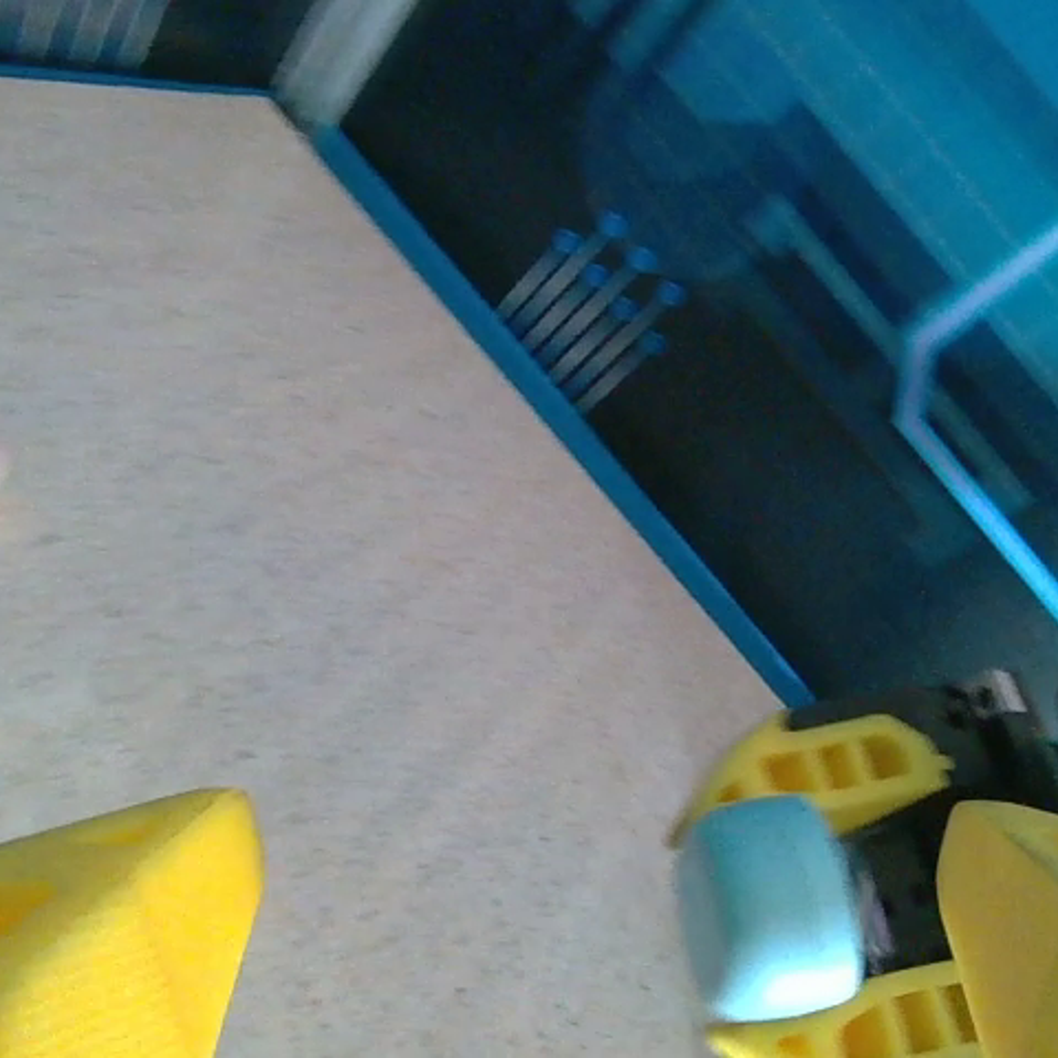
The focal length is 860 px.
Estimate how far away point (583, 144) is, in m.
0.68
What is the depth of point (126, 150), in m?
0.55
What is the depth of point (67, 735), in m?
0.34
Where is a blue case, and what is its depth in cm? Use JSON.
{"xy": [763, 904], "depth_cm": 15.5}
